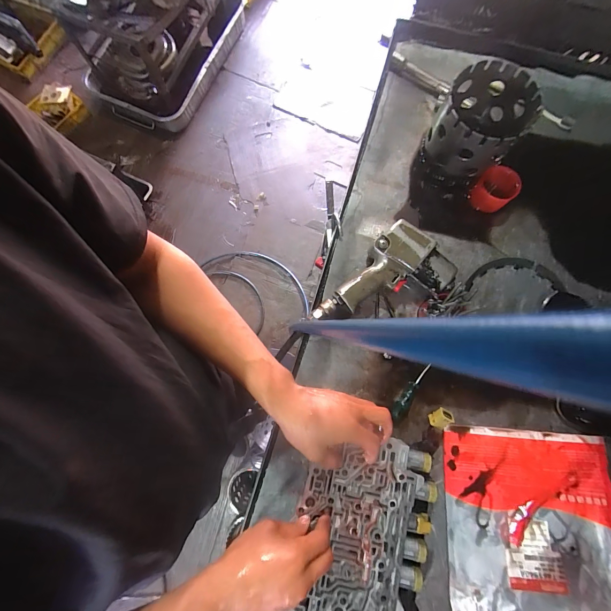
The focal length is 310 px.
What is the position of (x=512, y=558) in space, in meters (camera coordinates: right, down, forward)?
(0.315, 0.385, 0.470)

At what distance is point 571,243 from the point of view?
0.711 m

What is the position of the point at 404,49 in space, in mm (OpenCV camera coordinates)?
(215, -557, 673)

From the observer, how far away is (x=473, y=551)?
1.540 feet

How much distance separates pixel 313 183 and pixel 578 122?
3.494 feet

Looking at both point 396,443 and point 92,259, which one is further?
point 396,443

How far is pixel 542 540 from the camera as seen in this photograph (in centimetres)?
47.7

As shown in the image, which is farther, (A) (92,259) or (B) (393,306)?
(B) (393,306)

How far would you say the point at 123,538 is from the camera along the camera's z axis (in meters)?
0.227

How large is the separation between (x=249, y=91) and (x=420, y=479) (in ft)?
6.835

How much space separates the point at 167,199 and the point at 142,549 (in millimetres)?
1603

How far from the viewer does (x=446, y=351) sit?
54.2 cm

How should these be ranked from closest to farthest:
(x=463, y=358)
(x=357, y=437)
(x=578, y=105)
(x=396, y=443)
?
(x=357, y=437)
(x=396, y=443)
(x=463, y=358)
(x=578, y=105)

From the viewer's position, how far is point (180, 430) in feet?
0.931

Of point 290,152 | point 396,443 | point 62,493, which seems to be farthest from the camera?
point 290,152

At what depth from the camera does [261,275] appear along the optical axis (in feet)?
4.627

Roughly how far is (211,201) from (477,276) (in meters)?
1.320

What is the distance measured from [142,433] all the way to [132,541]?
8.3cm

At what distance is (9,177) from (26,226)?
2.6cm

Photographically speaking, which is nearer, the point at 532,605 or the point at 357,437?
the point at 357,437

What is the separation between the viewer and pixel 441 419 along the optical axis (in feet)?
1.519

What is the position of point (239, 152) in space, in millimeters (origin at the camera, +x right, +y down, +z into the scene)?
(-353, -822, 1665)

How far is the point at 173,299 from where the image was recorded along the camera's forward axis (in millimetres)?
345
